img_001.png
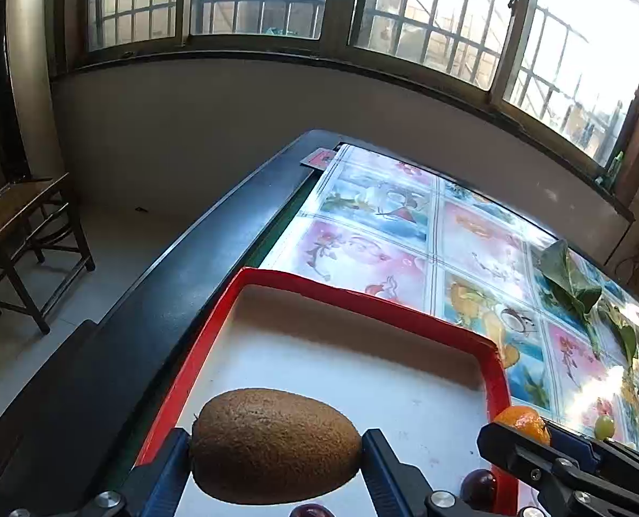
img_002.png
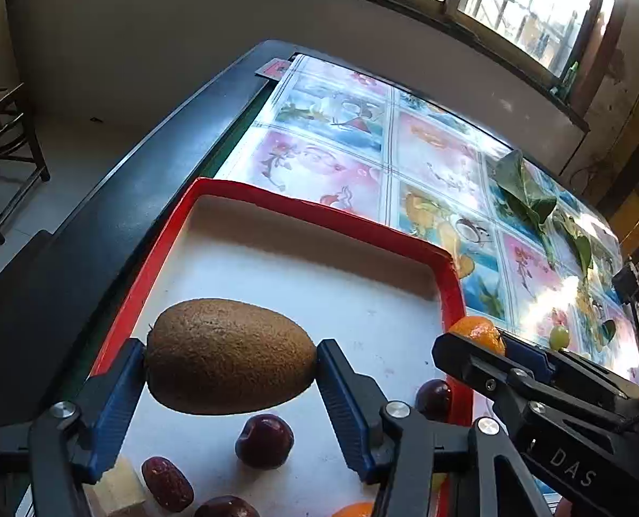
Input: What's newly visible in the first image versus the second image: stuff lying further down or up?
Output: up
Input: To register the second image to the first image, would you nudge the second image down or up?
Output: down
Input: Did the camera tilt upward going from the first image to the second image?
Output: no
